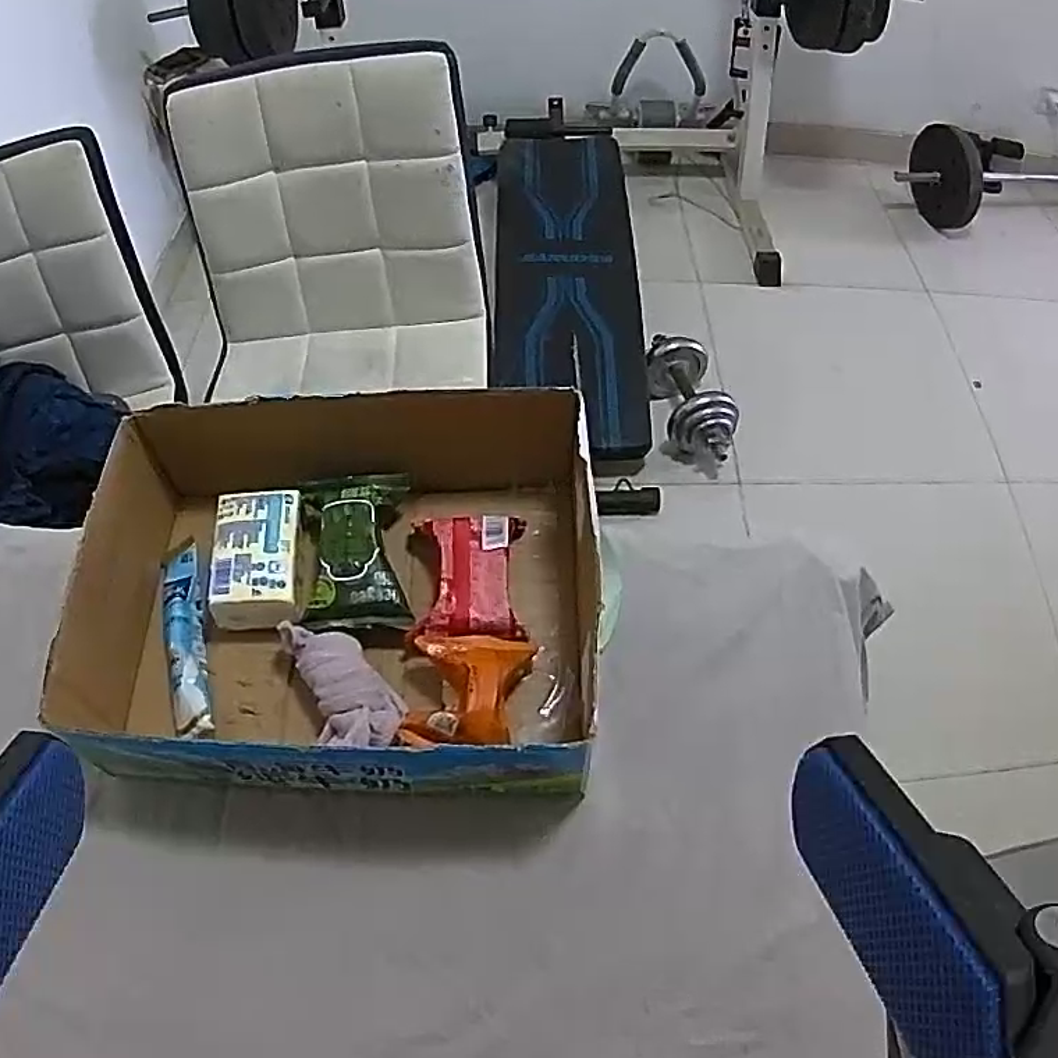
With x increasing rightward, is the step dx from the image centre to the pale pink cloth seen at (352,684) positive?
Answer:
No
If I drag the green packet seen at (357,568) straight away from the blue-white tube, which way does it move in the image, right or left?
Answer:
Right
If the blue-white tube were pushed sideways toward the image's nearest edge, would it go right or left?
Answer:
Left
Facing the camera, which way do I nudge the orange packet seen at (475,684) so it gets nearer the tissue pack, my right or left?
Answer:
Right
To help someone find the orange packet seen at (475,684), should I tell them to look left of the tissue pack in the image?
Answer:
No
